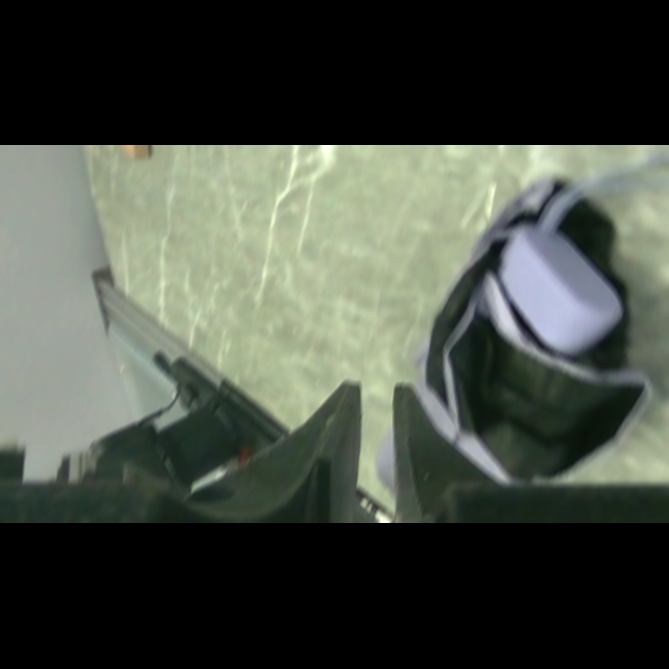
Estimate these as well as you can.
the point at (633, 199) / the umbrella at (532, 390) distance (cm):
8.4
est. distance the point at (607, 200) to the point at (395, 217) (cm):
11.9
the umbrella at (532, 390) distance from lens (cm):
20.8
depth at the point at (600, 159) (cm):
19.9
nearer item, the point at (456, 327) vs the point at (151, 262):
point at (456, 327)
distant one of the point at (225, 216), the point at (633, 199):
point at (225, 216)
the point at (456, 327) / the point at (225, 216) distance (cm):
26.6
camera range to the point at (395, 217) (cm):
29.6
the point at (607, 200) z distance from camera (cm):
20.4
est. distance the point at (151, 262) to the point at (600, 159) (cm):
48.3
